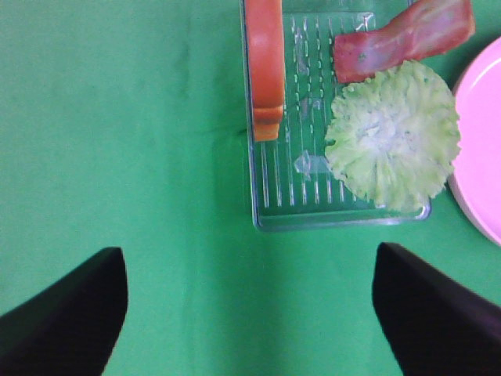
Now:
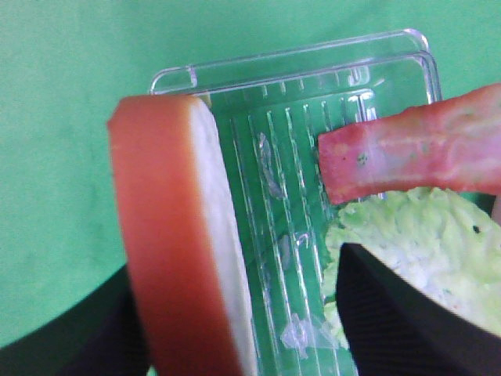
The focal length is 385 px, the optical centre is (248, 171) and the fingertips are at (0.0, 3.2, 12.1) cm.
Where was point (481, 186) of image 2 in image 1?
[430, 52]
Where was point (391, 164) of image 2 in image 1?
[380, 60]
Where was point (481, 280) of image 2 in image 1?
[427, 113]
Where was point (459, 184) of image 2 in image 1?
[418, 54]
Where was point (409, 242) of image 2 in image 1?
[387, 106]
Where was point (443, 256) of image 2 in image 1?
[406, 108]
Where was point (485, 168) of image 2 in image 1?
[433, 39]
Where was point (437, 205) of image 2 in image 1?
[405, 72]
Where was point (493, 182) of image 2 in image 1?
[436, 47]
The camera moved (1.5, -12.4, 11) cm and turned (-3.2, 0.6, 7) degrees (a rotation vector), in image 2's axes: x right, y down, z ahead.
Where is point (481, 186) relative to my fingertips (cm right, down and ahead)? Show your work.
In image 1: (430, 52)
Lens distortion: small
With the camera's turn undone = (430, 52) rotated by (3.2, -0.6, -7) degrees = (411, 7)
Disparity in y = 7 - 186 = -179 px
Pixels from centre = 7 - 171 = -164 px
Depth = (focal length * move down - pixels from centre * move ahead) / disparity = (385 * (-12.4) - (-164) * 11) / (-179) = (-4774 - (-1804)) / (-179) = -2970 / (-179) = 16.6 cm
Right of the camera ~ 9.9 cm
Down from the camera ~ 0.7 cm
Offset = (right, down, depth) - fingertips = (9.9, 0.7, 16.6) - (0.0, 3.2, 12.1) = (9.9, -2.5, 4.5) cm
If I closed now, would that point be between the fingertips? no
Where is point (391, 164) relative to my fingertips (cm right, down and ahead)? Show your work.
In image 1: (380, 60)
Lens distortion: small
With the camera's turn undone = (380, 60) rotated by (3.2, -0.6, -7) degrees = (362, 21)
Disparity in y = 21 - 164 = -143 px
Pixels from centre = 21 - 171 = -150 px
Depth = (focal length * move down - pixels from centre * move ahead) / disparity = (385 * (-12.4) - (-150) * 11) / (-143) = (-4774 - (-1650)) / (-143) = -3124 / (-143) = 21.8 cm
Right of the camera = (x - centre x) * depth / focal length = (391 - 248) * 21.8 / 385 = 8.1 cm
Down from the camera = (y - centre y) * depth / focal length = (164 - 171) * 21.8 / 385 = -0.4 cm
Offset = (right, down, depth) - fingertips = (8.1, -0.4, 21.8) - (0.0, 3.2, 12.1) = (8.1, -3.6, 9.7) cm
If I closed now, would that point be between the fingertips? no
